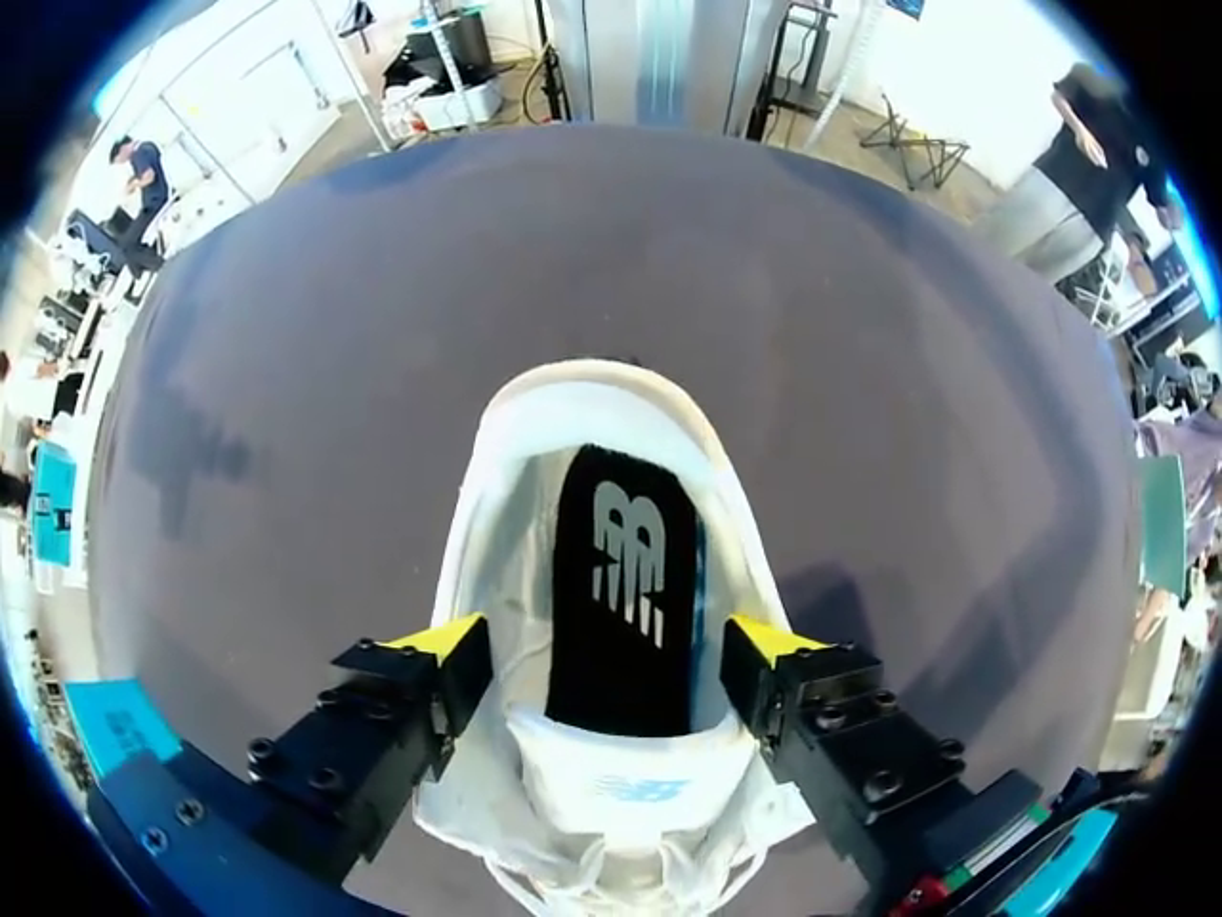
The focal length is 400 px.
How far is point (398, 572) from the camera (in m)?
0.185
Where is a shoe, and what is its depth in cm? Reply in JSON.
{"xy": [631, 568], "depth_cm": 11.5}
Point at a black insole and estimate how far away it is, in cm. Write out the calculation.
Location: (625, 516)
Opposite edges: (554, 589), (695, 595)
Apparent size = √((695 − 554)² + (595 − 589)²) = 141 px
Actual size ≈ 4.2 cm
Depth = focal length × actual size ÷ apparent size = 400 × 4.2 ÷ 141 = 11.9 cm
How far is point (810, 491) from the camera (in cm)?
18.7
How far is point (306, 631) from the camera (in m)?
0.178
